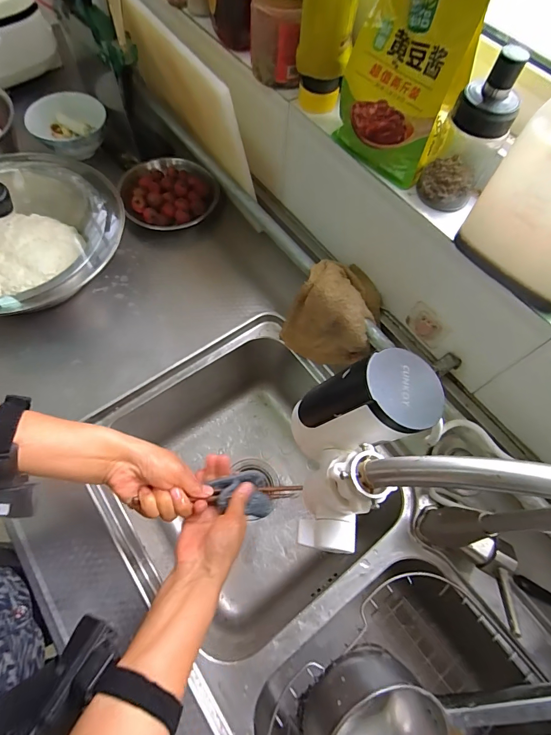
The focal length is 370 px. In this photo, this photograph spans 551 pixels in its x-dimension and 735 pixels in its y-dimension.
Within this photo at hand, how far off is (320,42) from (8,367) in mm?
680

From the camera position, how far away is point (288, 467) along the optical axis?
771 mm

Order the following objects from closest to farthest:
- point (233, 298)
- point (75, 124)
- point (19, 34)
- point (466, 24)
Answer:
1. point (466, 24)
2. point (233, 298)
3. point (75, 124)
4. point (19, 34)

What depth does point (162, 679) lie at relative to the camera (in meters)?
0.32

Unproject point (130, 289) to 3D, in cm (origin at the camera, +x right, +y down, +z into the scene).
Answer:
(-26.7, -14.3, 68.7)

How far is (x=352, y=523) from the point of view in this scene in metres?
0.29

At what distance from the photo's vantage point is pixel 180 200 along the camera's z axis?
78.7 cm

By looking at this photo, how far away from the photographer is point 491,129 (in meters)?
0.40

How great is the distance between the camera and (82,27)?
0.76m

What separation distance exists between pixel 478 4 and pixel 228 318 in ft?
1.62

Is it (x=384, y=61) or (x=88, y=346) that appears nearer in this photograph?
(x=384, y=61)

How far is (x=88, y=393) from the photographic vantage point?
1.941ft

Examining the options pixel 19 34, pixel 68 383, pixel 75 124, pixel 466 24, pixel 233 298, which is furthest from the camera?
pixel 19 34

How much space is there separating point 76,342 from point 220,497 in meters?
0.39

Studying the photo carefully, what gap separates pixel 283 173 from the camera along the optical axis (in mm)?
696

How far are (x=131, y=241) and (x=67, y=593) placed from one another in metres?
0.60

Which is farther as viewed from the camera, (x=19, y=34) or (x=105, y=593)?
(x=19, y=34)

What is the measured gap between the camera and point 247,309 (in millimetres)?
679

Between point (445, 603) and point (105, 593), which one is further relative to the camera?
point (445, 603)

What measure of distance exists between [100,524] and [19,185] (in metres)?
0.64

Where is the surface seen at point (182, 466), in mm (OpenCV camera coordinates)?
(-108, 116, 435)

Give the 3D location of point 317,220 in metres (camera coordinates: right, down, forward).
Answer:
(0.081, -0.285, 0.728)

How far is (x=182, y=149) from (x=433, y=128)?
0.78 meters
